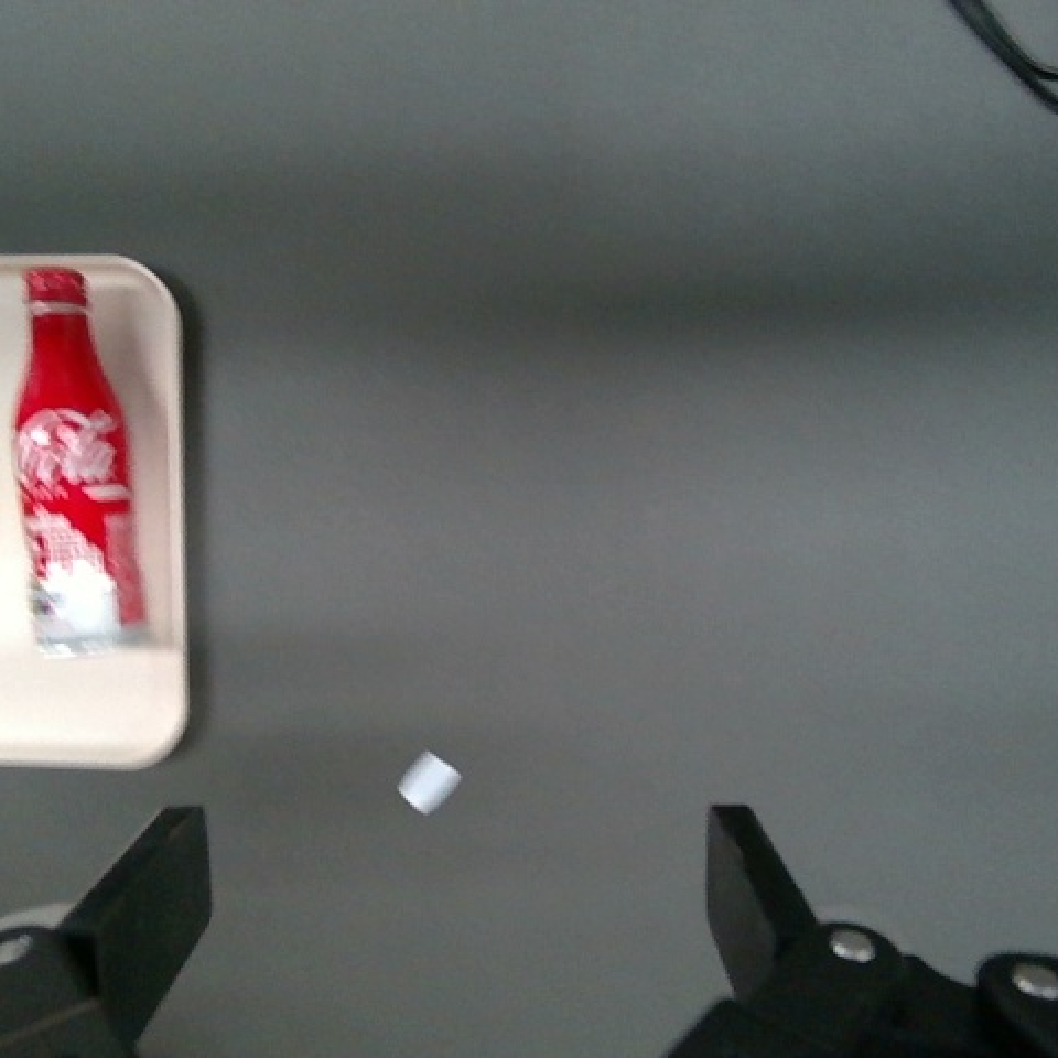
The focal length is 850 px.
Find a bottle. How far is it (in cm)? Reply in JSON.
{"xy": [73, 439], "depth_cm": 41.0}
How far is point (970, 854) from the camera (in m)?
0.45
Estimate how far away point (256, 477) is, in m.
0.45
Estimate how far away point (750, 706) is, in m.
0.45
